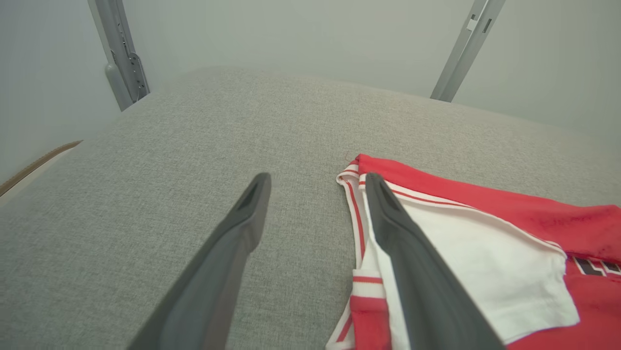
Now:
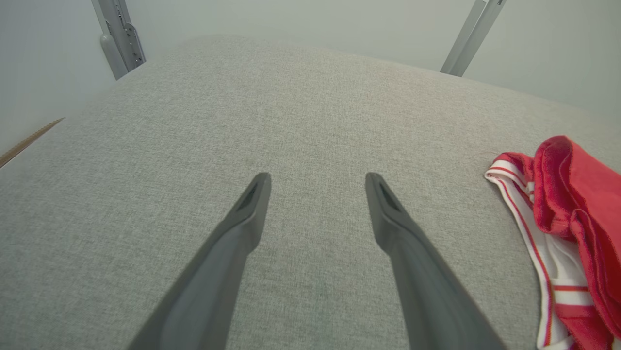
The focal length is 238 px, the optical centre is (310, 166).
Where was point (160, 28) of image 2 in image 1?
[163, 57]
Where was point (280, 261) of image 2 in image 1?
[275, 291]
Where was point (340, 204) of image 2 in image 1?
[333, 233]
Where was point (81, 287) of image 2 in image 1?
[86, 318]
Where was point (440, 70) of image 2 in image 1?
[430, 96]
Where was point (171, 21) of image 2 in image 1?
[174, 51]
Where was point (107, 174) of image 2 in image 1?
[112, 206]
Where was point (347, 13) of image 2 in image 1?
[340, 43]
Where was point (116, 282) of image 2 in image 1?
[119, 313]
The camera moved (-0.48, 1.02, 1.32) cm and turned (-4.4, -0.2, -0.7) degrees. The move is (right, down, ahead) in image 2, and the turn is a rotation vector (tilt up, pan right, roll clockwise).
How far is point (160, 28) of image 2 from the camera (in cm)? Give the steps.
Same point in image 1: (163, 57)
Lens distortion: small
With the camera's turn undone = (163, 57) rotated by (4.4, 0.2, 0.7) degrees = (160, 32)
Parallax in y = 32 - 28 = 4 px, too small to triangulate
Estimated depth ~ 71.1 cm
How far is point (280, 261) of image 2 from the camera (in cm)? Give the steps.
Same point in image 1: (275, 291)
Lens distortion: small
With the camera's turn undone = (275, 291) rotated by (4.4, 0.2, 0.7) degrees = (276, 268)
Parallax in y = 268 - 261 = 7 px, too small to triangulate
Estimated depth ~ 15.4 cm
